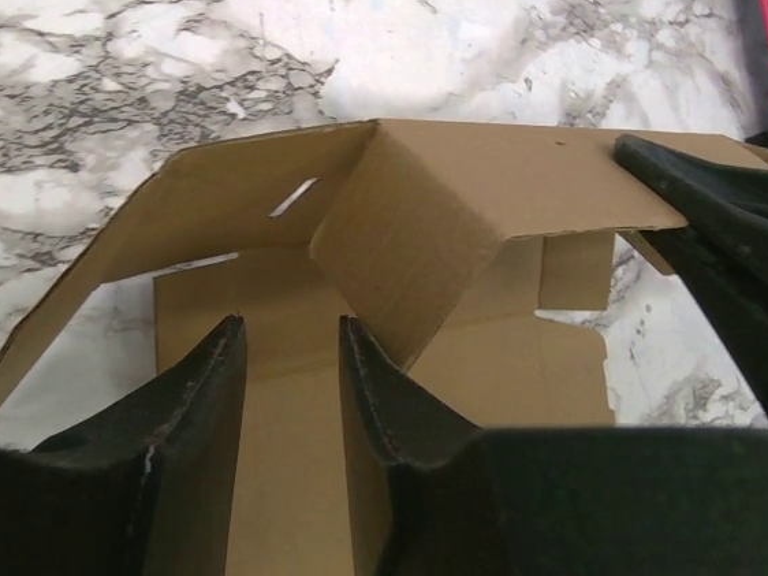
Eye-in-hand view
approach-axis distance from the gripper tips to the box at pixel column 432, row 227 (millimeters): 8
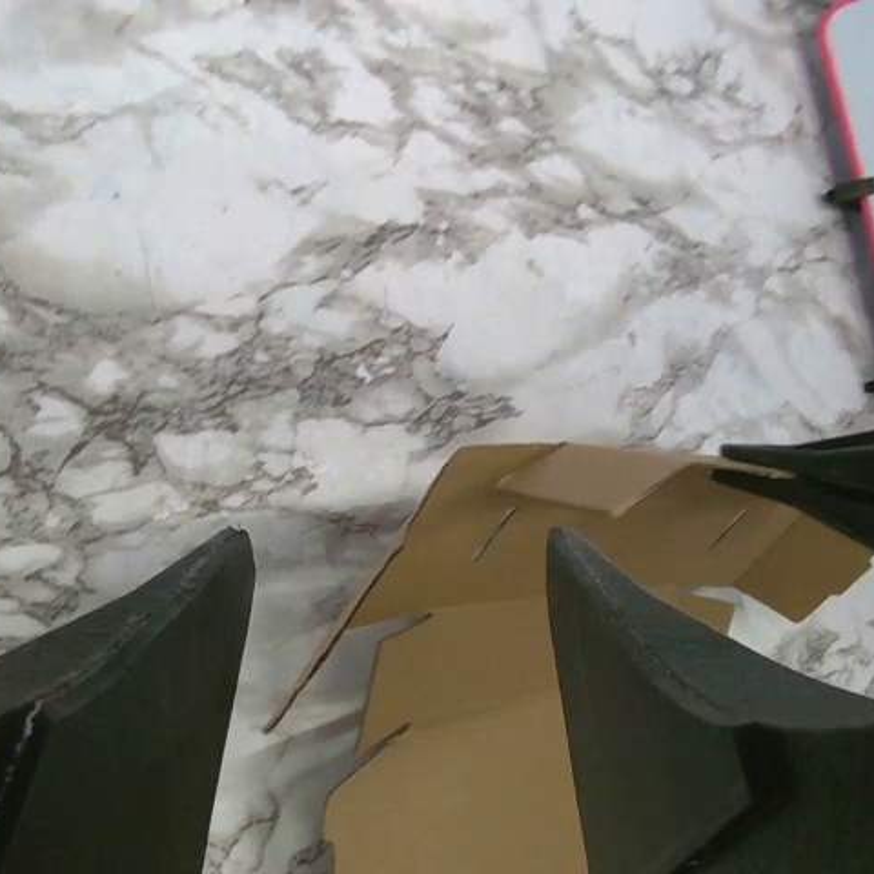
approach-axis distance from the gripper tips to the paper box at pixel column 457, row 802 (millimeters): 21
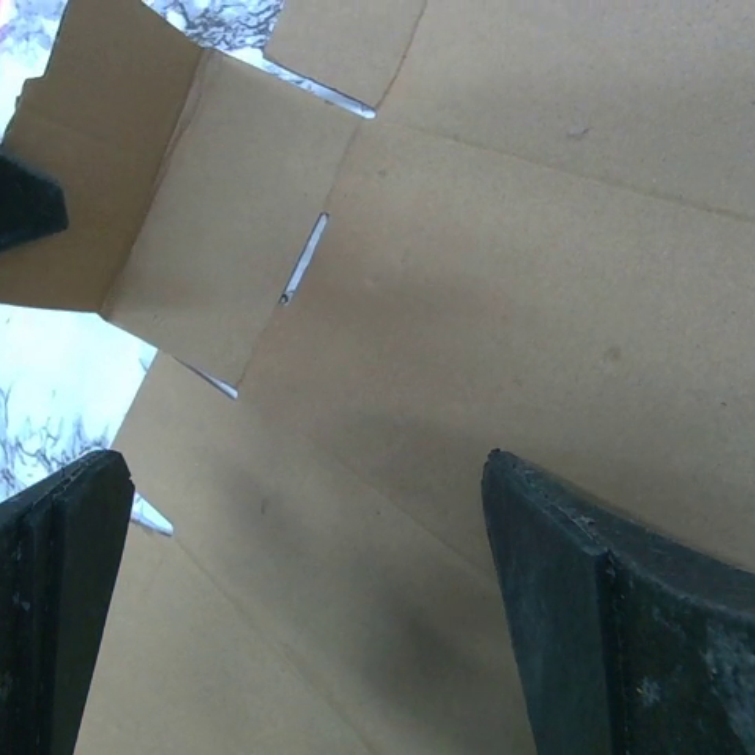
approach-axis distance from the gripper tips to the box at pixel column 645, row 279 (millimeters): 25
